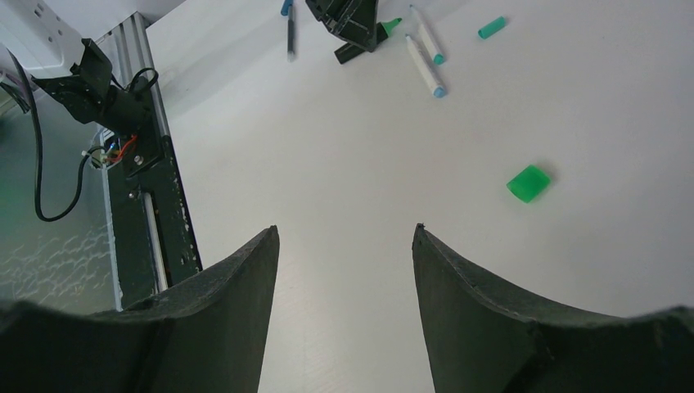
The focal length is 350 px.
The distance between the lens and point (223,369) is 8.1 centimetres.
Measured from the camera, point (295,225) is 41.4 centimetres away.
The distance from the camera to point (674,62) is 33.9 centimetres.
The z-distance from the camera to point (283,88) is 50.3 centimetres.
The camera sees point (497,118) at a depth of 37.9 centimetres.
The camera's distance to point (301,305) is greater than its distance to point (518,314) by 30.9 centimetres.
